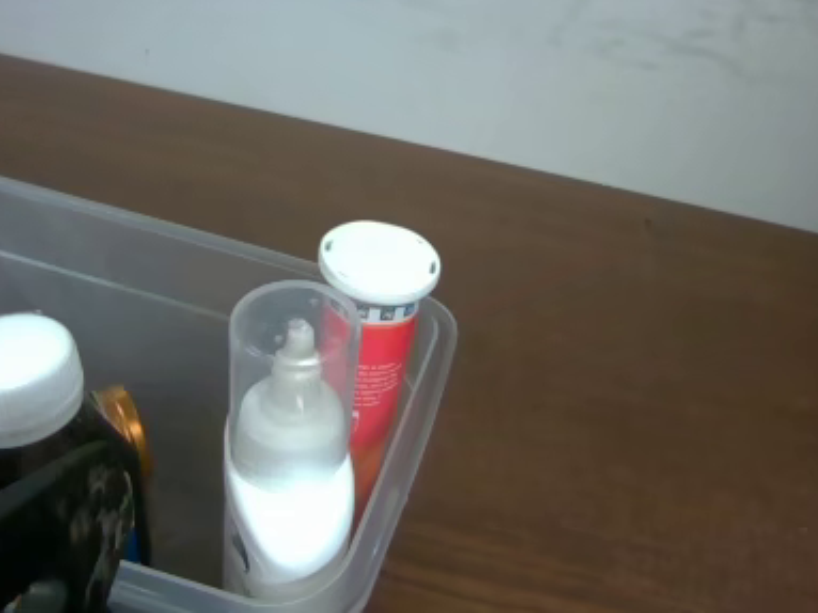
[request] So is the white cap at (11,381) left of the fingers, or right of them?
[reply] I'm going with left.
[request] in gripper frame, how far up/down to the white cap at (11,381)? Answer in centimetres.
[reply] Shift 3.4 centimetres down.
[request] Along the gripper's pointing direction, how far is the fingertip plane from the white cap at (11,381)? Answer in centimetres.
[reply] Still 6.6 centimetres.
